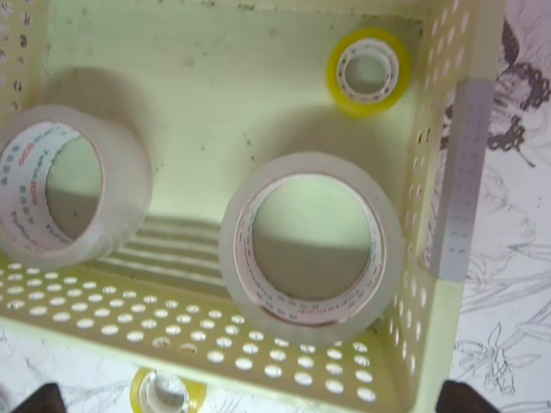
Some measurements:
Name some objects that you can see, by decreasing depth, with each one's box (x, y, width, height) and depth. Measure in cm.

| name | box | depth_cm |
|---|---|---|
| small yellow tape roll | [326, 28, 84, 89] | 23.4 |
| small clear tape roll | [219, 153, 186, 191] | 20.9 |

